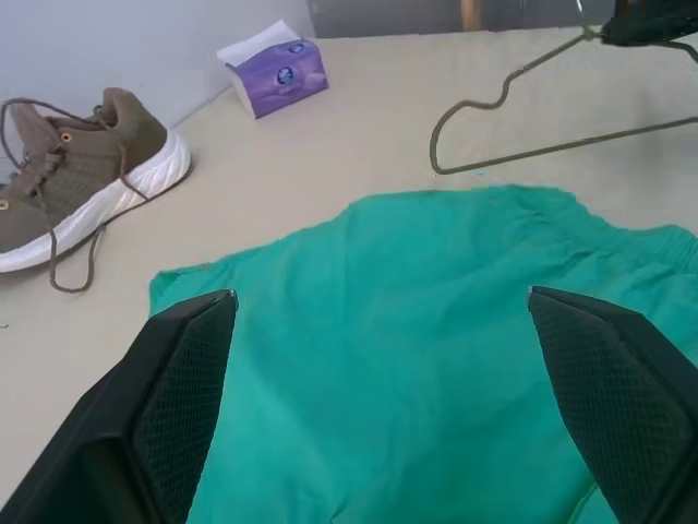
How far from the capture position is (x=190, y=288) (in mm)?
356

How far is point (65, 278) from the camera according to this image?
0.431m

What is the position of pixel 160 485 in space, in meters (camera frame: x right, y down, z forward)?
(-0.028, 0.033, 0.063)

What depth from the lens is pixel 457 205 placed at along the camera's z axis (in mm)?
332

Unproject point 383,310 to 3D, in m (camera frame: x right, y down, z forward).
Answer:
(0.023, 0.031, 0.287)

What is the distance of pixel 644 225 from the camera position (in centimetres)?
29.7

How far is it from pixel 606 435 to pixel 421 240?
0.829 feet

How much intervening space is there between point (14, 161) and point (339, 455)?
482 mm

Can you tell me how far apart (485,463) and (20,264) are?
488 mm

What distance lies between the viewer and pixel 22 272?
0.459 m

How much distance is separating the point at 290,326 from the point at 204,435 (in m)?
0.213

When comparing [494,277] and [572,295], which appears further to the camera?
[494,277]

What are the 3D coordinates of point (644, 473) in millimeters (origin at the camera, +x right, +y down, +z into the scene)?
(46, 32, 65)

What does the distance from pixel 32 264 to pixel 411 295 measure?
1.360 feet

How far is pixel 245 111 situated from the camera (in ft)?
2.100

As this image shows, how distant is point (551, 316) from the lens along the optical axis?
9.4 centimetres

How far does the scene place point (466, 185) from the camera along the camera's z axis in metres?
0.382

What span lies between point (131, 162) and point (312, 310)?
1.127ft

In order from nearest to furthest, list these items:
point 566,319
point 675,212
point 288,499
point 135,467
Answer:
point 135,467 < point 566,319 < point 288,499 < point 675,212

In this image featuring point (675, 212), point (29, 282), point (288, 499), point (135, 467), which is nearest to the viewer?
point (135, 467)

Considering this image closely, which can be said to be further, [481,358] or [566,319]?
[481,358]

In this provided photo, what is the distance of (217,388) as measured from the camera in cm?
9.0
